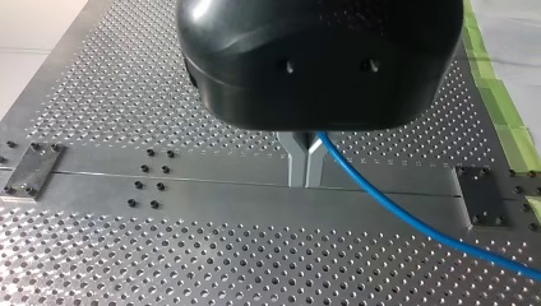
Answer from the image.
**What's the z-distance of pixel (37, 64) from the camera? (in meters) Number only.**
0.731

**What's the z-distance of pixel (274, 152) from the camera? (in meters) Number only.**
0.590

**distance from pixel (167, 204) to pixel (37, 64)? (in meters) Number only.**
0.438

**distance from camera to pixel (42, 184)? (in meters) Number only.**
0.539

**Need depth of pixel (167, 204) from the camera. (in meters) Number only.**
0.526

**Tell me the distance from the viewpoint to pixel (26, 157). (in meters) Number only.**
0.566

**Pixel (9, 198) — depth? (in meters) Number only.**
0.525

